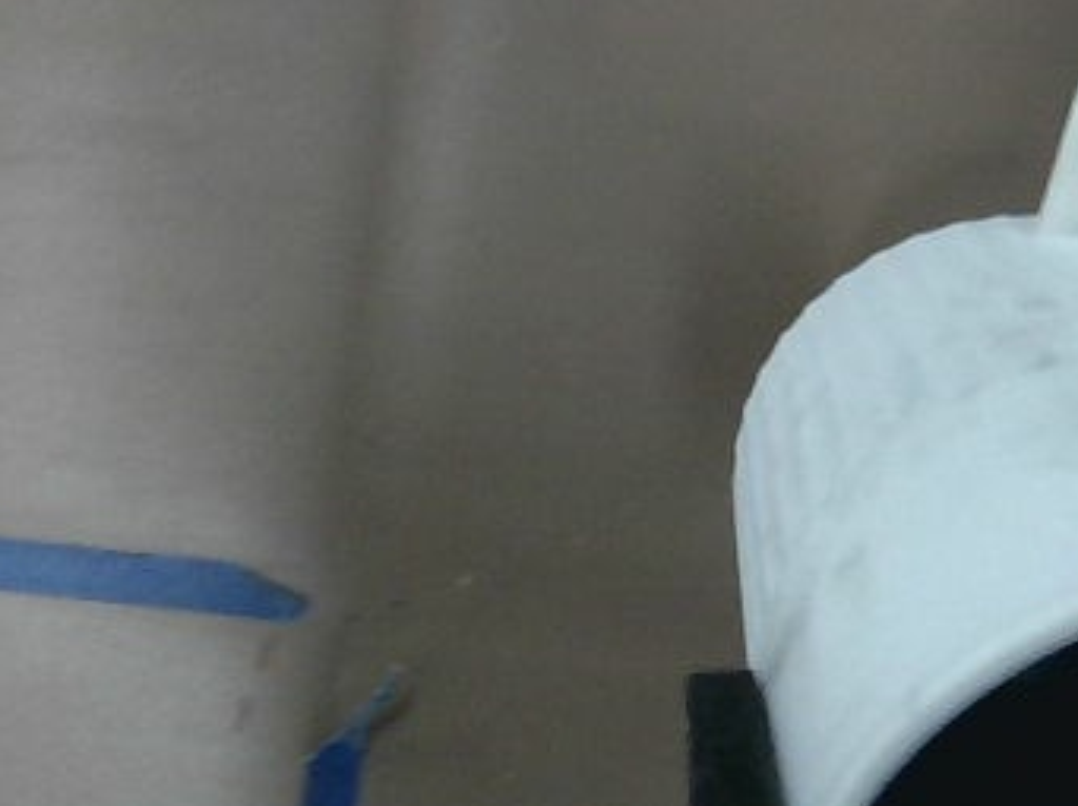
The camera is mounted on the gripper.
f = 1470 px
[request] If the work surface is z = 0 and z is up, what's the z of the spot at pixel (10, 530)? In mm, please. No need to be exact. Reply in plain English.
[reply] Relative to the work surface, the height of the spot at pixel (10, 530) is 0 millimetres.
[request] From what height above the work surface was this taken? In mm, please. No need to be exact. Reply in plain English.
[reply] The lens's height over the work surface is 249 millimetres.
